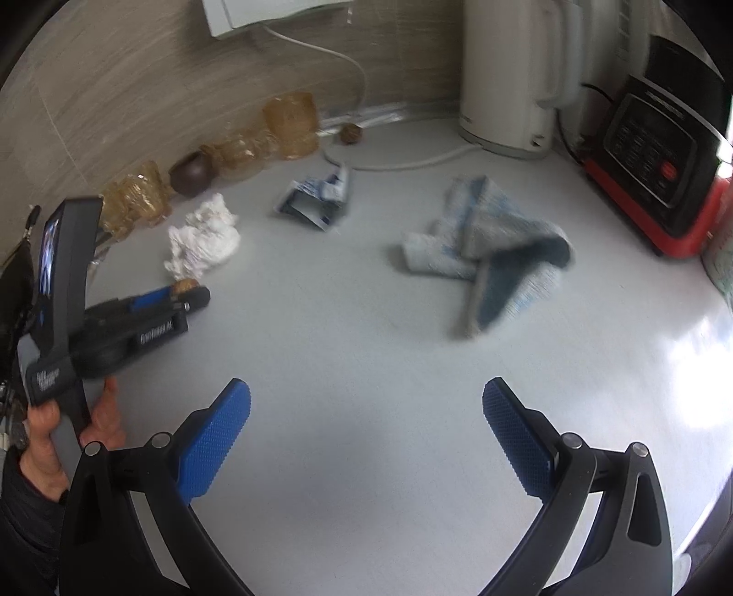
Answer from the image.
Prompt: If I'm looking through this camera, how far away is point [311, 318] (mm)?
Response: Its depth is about 211 mm.

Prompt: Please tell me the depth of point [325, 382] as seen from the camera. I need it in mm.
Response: It's about 182 mm away.

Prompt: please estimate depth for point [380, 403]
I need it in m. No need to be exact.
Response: The depth is 0.17 m.

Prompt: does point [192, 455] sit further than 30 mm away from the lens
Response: Yes.

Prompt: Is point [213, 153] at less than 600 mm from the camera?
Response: Yes.

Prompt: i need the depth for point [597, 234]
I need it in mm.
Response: Looks like 224 mm.

